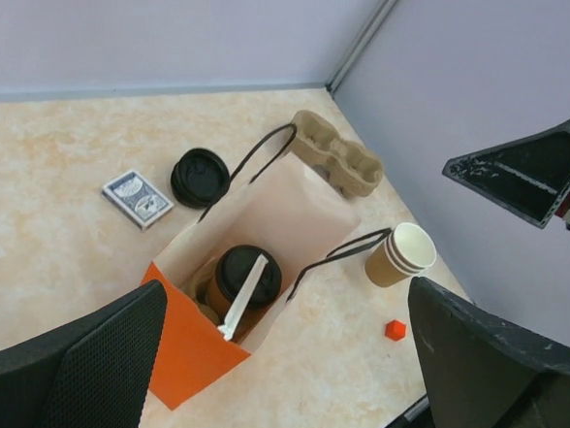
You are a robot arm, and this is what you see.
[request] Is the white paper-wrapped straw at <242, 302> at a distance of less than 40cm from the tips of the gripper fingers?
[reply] Yep.
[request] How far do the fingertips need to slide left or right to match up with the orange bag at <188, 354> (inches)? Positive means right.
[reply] -3.6
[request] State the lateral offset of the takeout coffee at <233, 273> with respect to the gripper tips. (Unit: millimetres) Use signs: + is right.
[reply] -68
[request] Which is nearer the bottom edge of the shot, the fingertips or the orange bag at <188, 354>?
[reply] The orange bag at <188, 354>.
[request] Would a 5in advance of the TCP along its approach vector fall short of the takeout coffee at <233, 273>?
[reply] Yep.
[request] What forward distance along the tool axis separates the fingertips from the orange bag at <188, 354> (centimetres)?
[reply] 8.3
